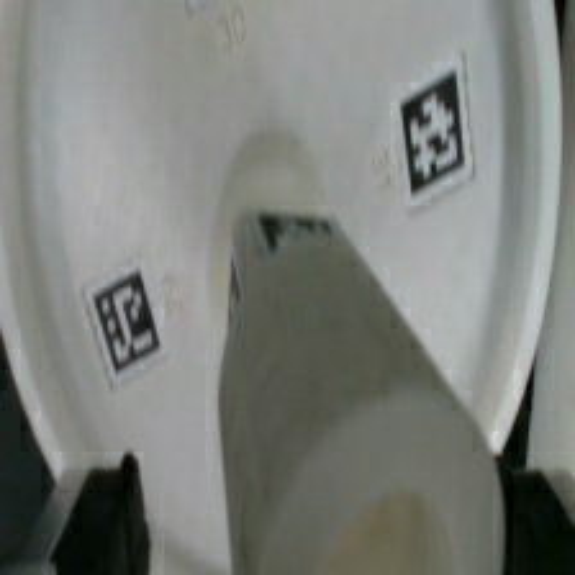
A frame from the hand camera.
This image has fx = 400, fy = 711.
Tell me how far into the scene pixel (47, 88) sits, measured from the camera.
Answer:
14.4 centimeters.
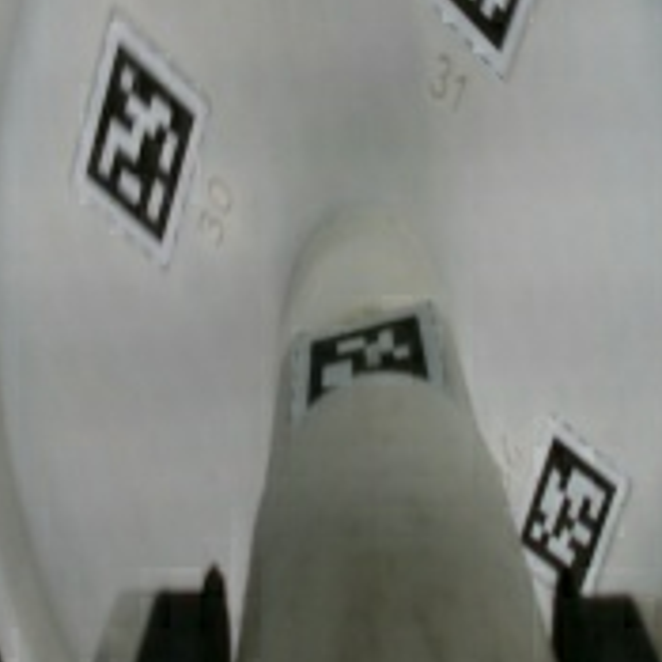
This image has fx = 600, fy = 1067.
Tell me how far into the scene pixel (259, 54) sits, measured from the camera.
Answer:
14.8 centimeters.
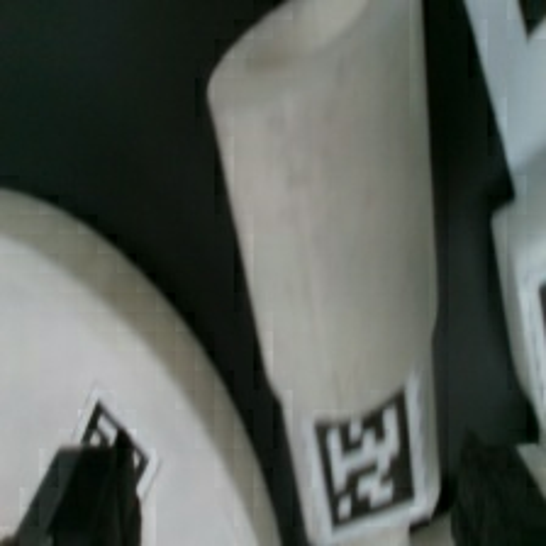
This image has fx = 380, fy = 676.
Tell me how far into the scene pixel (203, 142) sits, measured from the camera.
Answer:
11.4 centimeters.
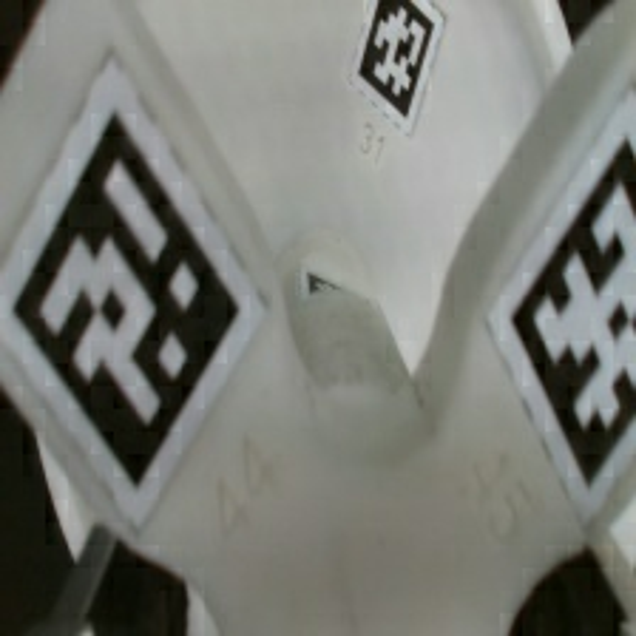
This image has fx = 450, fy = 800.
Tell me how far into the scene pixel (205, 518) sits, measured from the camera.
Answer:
5.9 centimeters.
